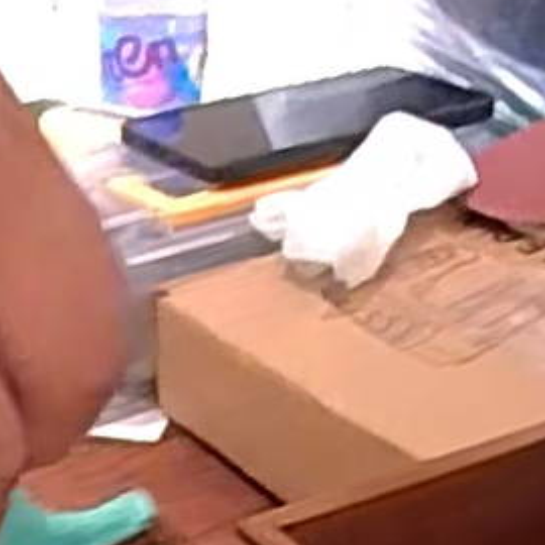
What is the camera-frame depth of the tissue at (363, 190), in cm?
57.2
